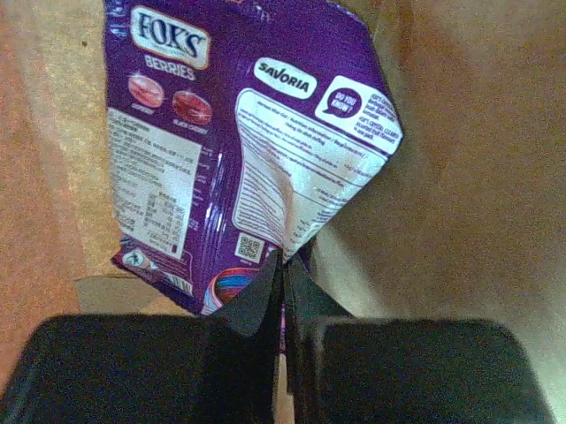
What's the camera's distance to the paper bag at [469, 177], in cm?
9 centimeters
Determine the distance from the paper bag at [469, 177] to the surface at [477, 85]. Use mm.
23 millimeters
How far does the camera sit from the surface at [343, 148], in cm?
11 centimeters
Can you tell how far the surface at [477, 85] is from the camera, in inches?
3 inches
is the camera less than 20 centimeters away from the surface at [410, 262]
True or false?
true
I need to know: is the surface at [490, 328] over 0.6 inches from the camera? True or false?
true
